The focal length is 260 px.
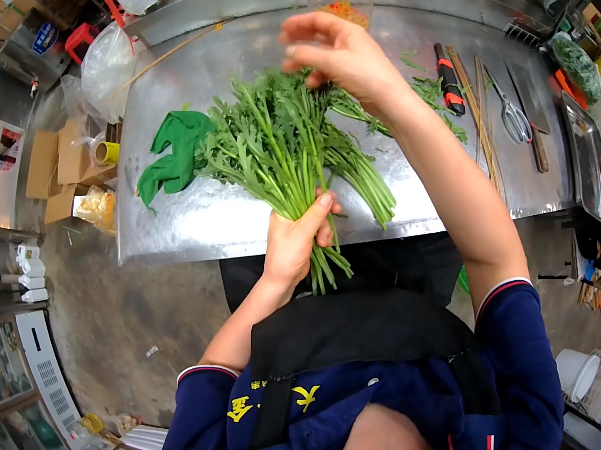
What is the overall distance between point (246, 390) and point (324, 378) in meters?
0.074

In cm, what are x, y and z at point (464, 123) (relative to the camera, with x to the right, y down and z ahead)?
(35.8, -21.9, 43.7)

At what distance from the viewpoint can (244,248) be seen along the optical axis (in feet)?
1.411

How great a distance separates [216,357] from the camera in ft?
1.007

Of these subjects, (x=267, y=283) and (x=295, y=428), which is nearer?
(x=295, y=428)

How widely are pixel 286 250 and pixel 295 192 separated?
0.199 feet

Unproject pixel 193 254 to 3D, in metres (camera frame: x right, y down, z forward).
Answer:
(-0.195, 0.054, 0.434)

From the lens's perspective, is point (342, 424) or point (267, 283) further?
point (267, 283)

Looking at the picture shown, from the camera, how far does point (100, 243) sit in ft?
4.009

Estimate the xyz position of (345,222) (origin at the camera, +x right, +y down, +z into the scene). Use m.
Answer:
(0.074, -0.004, 0.421)

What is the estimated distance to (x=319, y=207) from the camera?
10.73 inches

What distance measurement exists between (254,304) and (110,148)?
871mm

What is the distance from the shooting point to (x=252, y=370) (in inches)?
8.37

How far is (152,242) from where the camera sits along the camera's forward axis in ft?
1.433

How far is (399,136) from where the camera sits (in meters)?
0.205

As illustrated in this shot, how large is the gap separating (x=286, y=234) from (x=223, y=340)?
0.175 meters

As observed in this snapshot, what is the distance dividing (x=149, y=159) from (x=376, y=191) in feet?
1.474

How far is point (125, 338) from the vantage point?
3.725ft

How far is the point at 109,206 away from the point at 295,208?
751 mm

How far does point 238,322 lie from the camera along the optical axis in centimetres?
29.7
